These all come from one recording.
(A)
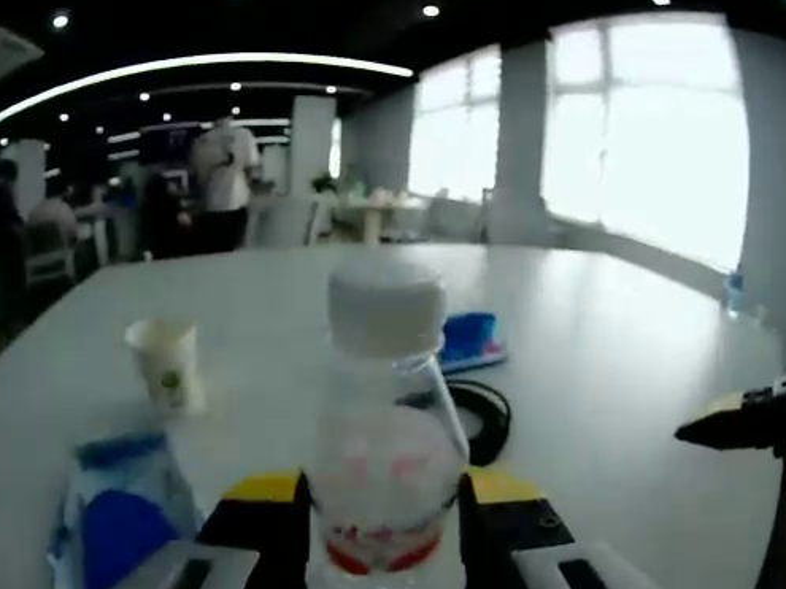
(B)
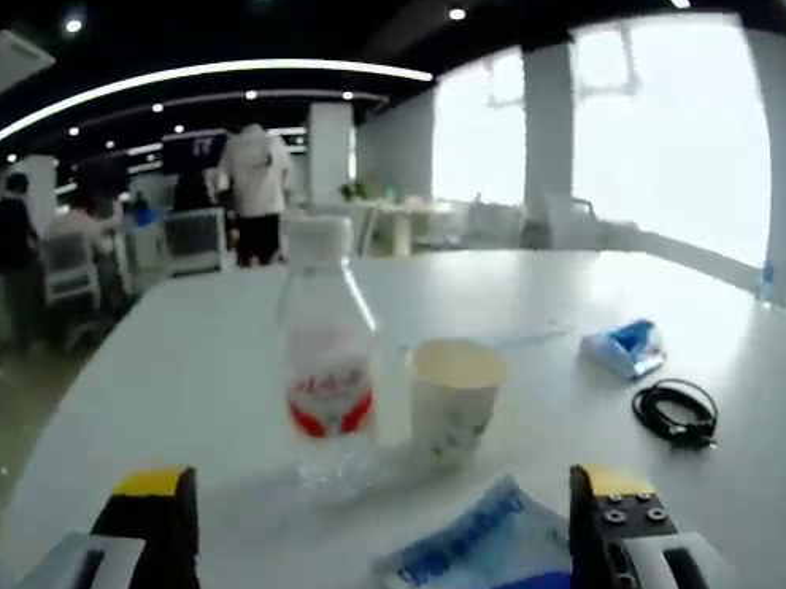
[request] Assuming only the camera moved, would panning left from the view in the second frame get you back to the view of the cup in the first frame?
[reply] No.
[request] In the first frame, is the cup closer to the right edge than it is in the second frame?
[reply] No.
